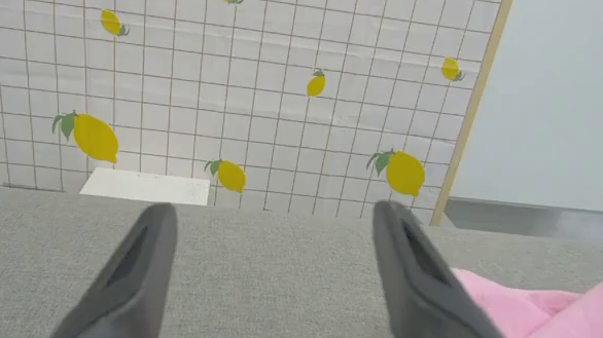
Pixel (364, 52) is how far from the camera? Looks like 0.894 m.
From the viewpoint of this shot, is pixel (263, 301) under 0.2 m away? No.
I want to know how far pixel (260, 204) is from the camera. It's 0.993 m away.
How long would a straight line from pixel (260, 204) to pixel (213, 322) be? 0.693 m
